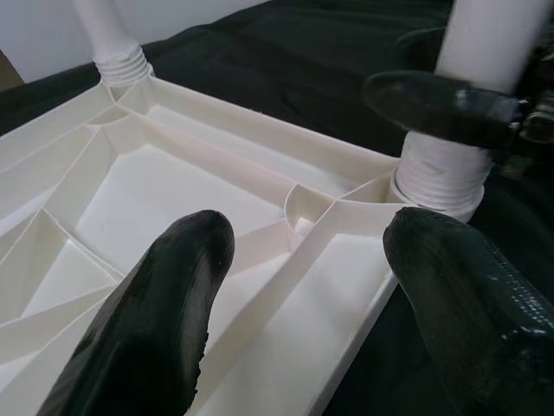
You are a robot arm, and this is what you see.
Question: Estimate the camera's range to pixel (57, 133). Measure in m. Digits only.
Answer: 0.338

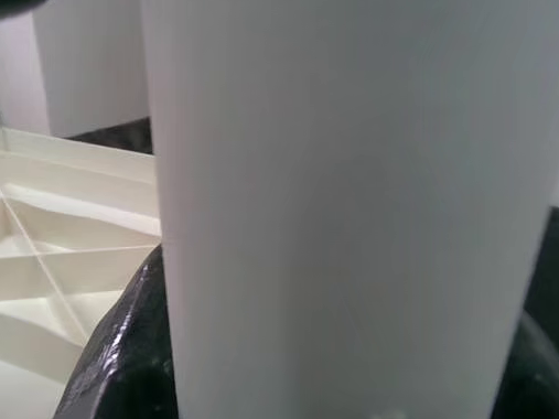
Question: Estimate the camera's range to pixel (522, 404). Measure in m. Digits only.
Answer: 0.064

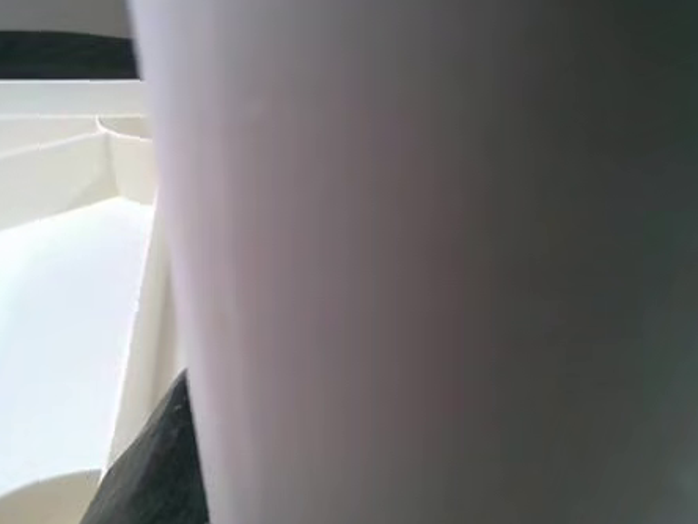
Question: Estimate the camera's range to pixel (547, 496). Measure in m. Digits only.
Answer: 0.053

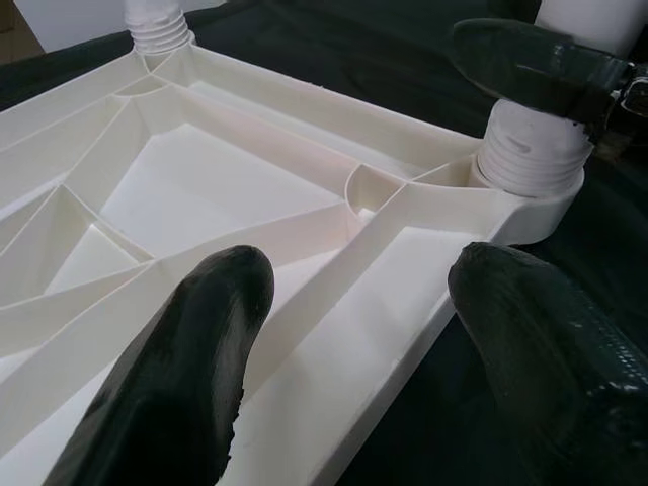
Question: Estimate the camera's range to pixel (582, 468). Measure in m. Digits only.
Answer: 0.059

